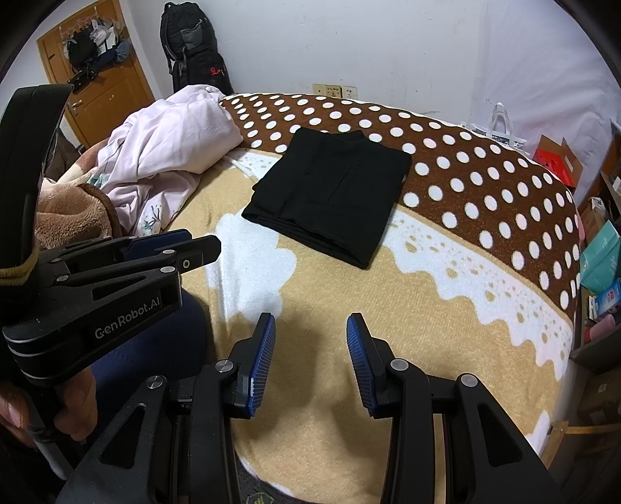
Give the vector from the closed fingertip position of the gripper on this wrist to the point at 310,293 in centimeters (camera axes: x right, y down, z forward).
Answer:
(0.1, 0.3, 15.5)

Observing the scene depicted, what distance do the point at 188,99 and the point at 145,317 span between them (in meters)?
0.70

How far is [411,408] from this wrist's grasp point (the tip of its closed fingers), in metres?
0.08

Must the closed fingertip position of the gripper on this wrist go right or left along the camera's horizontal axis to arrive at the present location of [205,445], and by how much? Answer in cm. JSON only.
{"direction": "left", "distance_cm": 2.8}

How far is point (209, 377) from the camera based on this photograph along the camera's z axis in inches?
2.82

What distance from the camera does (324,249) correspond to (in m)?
0.31

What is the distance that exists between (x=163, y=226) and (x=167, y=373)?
1.007 ft

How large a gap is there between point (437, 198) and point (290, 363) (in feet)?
0.99

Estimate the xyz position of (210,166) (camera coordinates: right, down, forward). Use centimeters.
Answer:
(-21.3, -20.3, 45.9)

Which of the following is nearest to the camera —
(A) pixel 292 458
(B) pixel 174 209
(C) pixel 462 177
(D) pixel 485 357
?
(A) pixel 292 458

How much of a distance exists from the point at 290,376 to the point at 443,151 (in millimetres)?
416

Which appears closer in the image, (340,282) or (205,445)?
(205,445)

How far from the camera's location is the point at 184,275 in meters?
0.33

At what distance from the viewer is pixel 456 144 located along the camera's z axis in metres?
0.34

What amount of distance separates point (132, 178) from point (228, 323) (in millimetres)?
319

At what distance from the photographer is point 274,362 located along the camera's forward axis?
0.803 ft

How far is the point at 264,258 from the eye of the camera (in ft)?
1.06

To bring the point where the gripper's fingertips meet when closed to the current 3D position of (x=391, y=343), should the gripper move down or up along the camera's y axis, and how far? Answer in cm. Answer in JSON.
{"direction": "down", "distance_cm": 5.4}

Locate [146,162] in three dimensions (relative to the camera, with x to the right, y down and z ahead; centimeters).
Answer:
(-29.0, -17.5, 32.8)

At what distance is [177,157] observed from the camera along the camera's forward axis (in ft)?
1.15

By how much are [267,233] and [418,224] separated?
0.22 meters

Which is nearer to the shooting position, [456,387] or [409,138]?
[456,387]

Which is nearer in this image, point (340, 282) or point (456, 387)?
point (456, 387)

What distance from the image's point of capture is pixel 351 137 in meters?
0.37

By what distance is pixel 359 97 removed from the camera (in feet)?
3.19

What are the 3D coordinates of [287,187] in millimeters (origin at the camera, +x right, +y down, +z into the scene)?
(-32, -109, 342)

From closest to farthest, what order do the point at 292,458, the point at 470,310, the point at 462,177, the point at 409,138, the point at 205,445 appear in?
the point at 205,445
the point at 292,458
the point at 470,310
the point at 462,177
the point at 409,138
